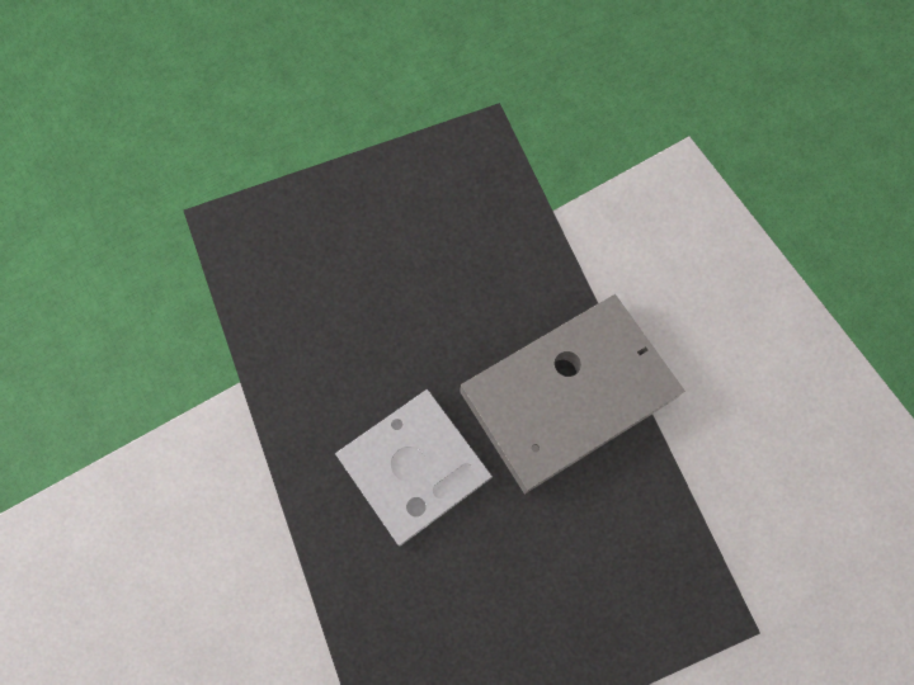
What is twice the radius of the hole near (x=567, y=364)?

1.0 in

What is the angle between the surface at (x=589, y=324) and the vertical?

90 deg

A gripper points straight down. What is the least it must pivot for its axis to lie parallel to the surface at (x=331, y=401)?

90 deg

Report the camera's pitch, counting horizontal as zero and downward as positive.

72 deg

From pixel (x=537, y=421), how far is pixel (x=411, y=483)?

5.3 in

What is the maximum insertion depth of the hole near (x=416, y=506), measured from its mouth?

0.4 in

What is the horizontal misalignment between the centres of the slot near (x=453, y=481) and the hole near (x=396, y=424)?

3.1 in

